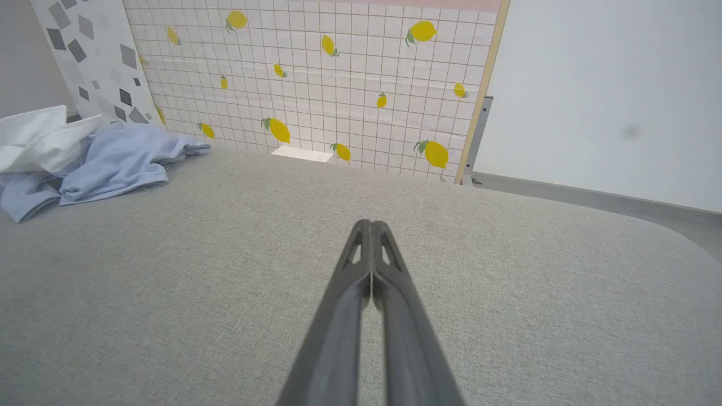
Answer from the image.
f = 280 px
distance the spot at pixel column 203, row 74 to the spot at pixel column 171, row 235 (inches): 36.8
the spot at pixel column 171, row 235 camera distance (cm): 31.3
